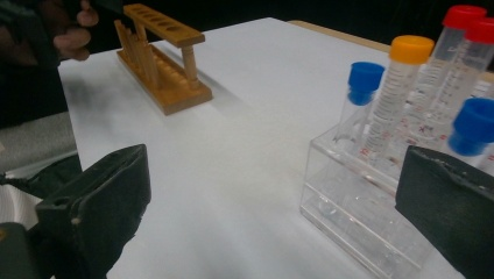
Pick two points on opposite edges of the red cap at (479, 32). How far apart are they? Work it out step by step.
Actual size ≈ 1.3 cm
Edge pixels: (479, 20), (479, 42)
Apparent size = 42 - 20 = 22 px
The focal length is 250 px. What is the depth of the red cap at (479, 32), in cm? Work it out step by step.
Depth = focal length · actual size / apparent size = 250 · 1.3 / 22 = 14.8 cm
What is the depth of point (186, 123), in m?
0.30
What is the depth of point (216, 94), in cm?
35.5
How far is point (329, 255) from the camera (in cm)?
17.2
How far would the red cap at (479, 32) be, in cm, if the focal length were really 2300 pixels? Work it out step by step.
Depth = focal length · actual size / apparent size = 2300 · 1.3 / 22 = 135.9 cm
